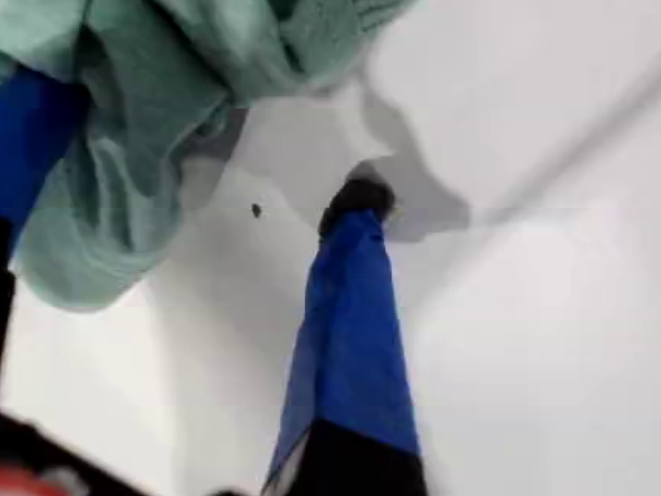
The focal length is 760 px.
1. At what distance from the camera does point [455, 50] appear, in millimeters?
Point [455, 50] lies at roughly 153 mm from the camera.
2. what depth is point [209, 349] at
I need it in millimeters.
The camera's distance to point [209, 349] comes out to 216 mm.
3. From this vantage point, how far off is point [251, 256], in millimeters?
Seen from the camera, point [251, 256] lies at a depth of 194 mm.
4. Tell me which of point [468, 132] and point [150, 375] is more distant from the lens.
Looking at point [468, 132] and point [150, 375], the one further back is point [150, 375].
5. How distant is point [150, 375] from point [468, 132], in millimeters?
The distance separating point [468, 132] and point [150, 375] is roughly 124 mm.
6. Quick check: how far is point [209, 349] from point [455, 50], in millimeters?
Point [209, 349] and point [455, 50] sit about 110 mm from each other.
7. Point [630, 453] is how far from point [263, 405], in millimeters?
Point [630, 453] lies at a distance from point [263, 405] of about 101 mm.
